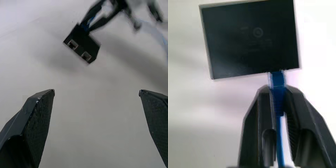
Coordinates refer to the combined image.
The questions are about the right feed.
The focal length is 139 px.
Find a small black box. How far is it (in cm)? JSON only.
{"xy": [250, 38], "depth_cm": 7.8}
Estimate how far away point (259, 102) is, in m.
0.07
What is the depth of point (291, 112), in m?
0.07
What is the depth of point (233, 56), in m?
0.08
